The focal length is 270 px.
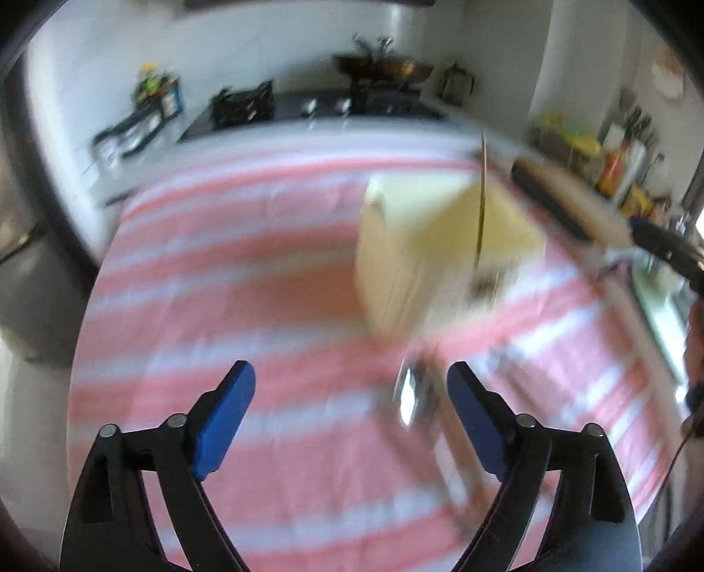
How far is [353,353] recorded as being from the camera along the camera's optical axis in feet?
0.880

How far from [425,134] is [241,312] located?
1.762ft

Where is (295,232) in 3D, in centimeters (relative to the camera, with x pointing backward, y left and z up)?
(-36.9, 7.6, 8.3)

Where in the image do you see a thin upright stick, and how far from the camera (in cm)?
[482, 207], 27.1 cm

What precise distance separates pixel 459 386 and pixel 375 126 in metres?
0.594

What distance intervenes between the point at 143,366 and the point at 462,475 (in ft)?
1.147

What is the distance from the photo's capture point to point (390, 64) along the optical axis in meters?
0.519

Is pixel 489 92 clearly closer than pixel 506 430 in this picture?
No

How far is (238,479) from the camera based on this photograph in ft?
0.602

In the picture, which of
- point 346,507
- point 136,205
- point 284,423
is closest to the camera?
point 346,507

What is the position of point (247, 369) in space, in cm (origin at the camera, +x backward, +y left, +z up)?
(-10.3, 4.2, -3.2)

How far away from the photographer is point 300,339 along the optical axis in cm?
27.4

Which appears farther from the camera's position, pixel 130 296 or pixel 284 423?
pixel 130 296

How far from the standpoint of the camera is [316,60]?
29.13 inches

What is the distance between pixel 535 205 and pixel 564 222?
0.087 meters

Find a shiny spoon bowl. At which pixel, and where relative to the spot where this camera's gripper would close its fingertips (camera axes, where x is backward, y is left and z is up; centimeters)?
(410, 394), offset (-11.4, -5.9, -6.4)

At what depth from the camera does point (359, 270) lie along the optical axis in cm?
30.1

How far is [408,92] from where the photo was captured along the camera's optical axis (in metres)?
0.643

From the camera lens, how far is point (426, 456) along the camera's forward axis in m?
0.208
